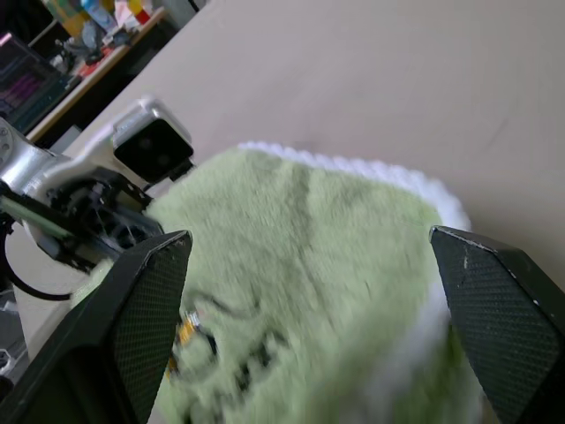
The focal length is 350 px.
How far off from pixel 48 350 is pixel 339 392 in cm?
7.3

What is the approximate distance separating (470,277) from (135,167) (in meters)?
0.21

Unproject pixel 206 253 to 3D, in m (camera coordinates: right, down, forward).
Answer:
(-0.030, 0.017, 0.141)

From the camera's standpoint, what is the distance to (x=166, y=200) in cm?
19.8

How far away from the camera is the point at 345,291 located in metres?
0.11

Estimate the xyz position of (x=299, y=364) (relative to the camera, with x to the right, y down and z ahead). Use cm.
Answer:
(0.6, 4.6, 10.3)

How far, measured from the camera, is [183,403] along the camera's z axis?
0.12 metres

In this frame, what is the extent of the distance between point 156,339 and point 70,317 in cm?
2.0

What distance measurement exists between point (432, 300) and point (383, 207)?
4.0cm

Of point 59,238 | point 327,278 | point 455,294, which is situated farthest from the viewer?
point 59,238

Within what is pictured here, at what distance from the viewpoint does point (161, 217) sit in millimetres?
186

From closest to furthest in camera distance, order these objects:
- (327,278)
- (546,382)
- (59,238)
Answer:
1. (546,382)
2. (327,278)
3. (59,238)

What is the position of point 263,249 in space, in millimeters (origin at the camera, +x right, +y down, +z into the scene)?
(-6, 15, 133)

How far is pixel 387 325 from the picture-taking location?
0.10m

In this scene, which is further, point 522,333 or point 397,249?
point 397,249

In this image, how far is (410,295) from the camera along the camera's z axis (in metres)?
0.10

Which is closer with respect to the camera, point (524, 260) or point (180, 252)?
point (524, 260)

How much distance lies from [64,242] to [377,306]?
0.17 meters

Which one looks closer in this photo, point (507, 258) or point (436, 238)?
point (507, 258)

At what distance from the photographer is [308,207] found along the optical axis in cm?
14.0

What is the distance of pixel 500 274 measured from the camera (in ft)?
0.23

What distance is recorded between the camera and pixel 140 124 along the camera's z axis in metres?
0.22
